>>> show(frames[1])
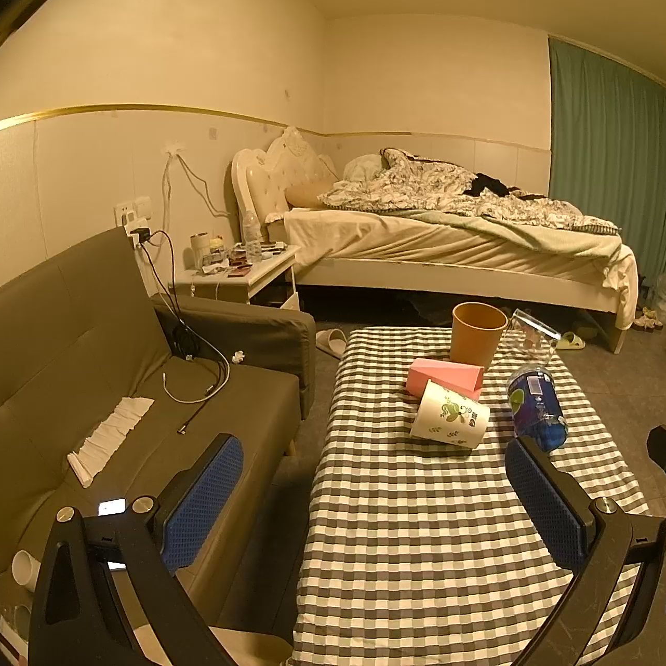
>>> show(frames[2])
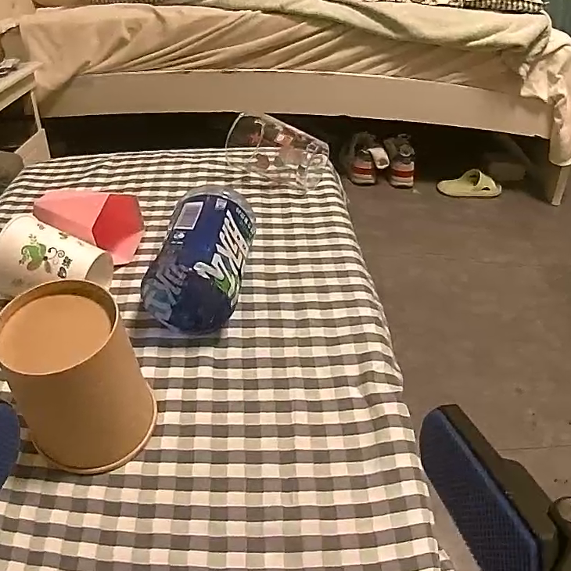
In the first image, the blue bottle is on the right.
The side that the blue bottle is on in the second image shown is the left.
